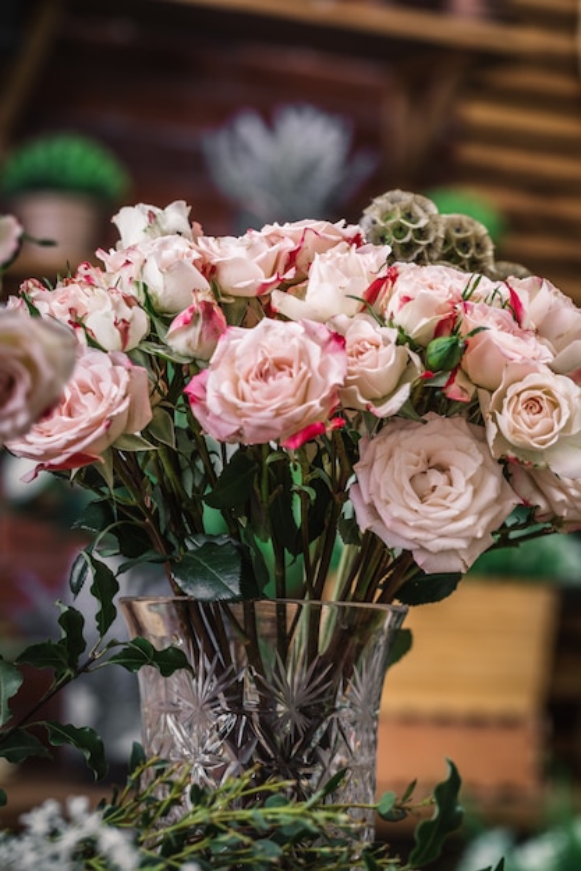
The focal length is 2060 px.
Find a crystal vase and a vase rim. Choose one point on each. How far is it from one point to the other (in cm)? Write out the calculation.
Crystal vase: at (269, 689), depth ≈ 106.1 cm
Vase rim: at (275, 603), depth ≈ 105.1 cm
Difference in the image plane ≈ 4.5 cm
Depth difference = 106.1 - 105.1 = 1.0 cm
Total distance = sqrt(difference in the image plane^2 + depth difference^2) = sqrt(4.5^2 + 1.0^2) = 4.6 cm
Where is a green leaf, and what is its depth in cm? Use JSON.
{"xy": [438, 821], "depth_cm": 100.6}
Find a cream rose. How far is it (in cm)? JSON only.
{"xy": [432, 491], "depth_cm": 100.6}
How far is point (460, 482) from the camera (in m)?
0.995
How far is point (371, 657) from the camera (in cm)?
109.0
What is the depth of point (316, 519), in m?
1.082
